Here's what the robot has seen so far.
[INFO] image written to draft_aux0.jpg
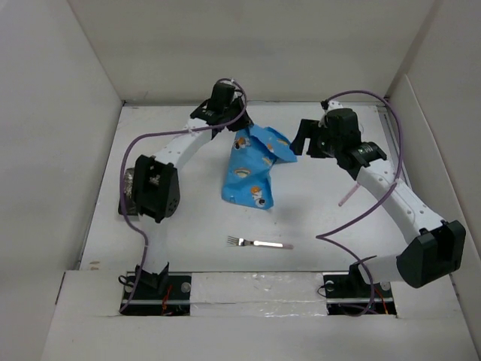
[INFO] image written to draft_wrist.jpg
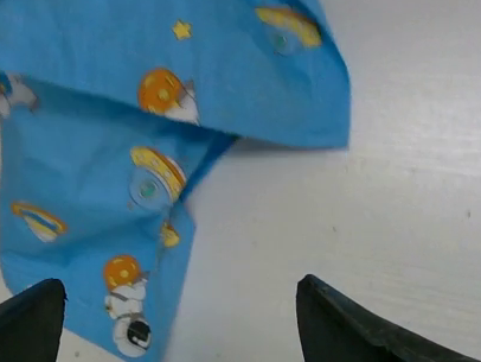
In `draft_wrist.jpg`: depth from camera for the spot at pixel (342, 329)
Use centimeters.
It's 10.1 cm away.

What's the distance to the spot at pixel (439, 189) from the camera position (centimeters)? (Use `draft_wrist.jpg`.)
32.7 cm, roughly.

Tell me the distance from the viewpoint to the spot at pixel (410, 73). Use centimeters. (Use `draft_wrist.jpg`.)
The spot at pixel (410, 73) sits about 34.2 cm away.

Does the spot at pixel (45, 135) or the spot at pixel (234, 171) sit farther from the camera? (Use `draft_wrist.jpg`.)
The more distant is the spot at pixel (234, 171).

